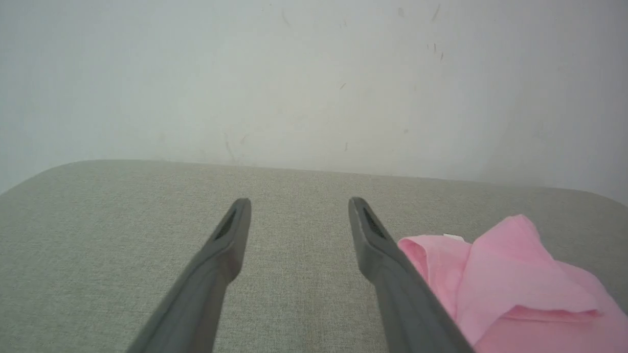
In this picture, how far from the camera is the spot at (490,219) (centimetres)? 33.2
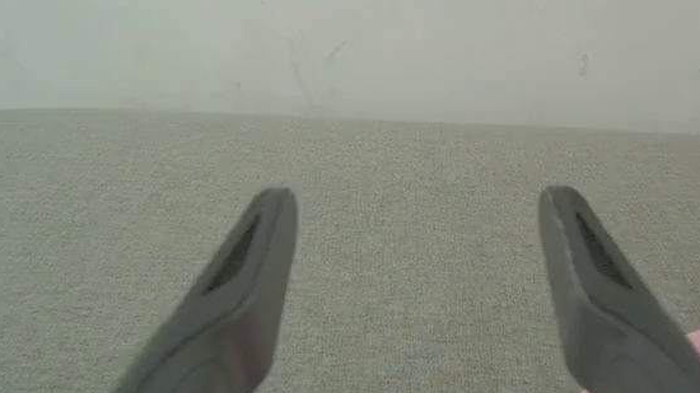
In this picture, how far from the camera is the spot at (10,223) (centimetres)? 35.3
